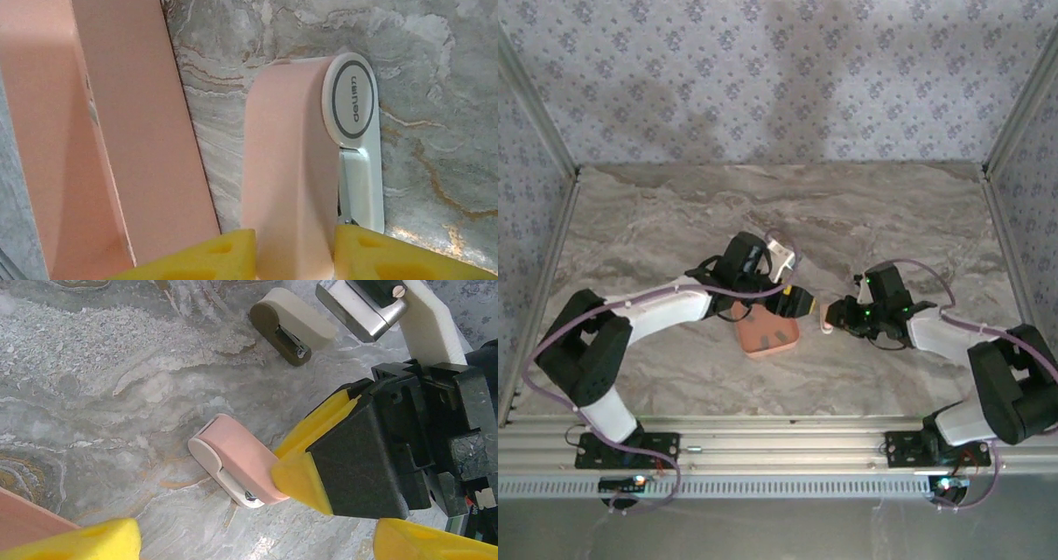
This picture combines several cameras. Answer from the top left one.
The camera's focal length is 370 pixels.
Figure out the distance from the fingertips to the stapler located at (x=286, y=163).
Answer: 2.3 centimeters, roughly.
